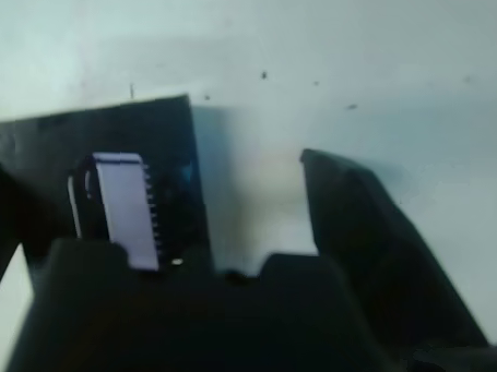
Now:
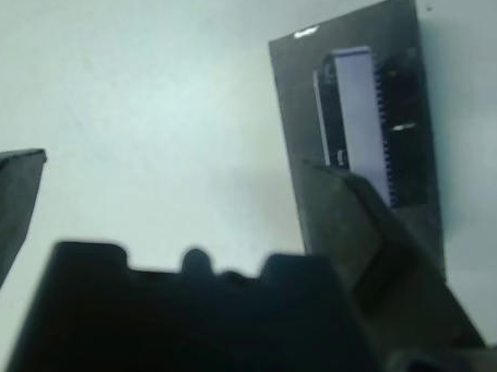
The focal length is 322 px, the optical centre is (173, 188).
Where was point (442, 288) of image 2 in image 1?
on the gripper
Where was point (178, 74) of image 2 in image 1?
out of view
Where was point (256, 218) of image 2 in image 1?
hidden
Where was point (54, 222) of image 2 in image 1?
out of view
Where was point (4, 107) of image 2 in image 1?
out of view
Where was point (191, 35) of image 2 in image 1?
out of view
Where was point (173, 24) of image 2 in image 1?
out of view
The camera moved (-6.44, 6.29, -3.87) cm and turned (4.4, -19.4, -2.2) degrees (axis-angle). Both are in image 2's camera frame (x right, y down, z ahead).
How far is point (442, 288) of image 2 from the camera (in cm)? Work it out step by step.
In image 1: it moves with the camera, so can't triangulate
Depth ≈ 6.3 cm
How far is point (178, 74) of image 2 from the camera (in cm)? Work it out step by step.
In image 1: out of view, so can't triangulate
Depth ≈ 21.9 cm
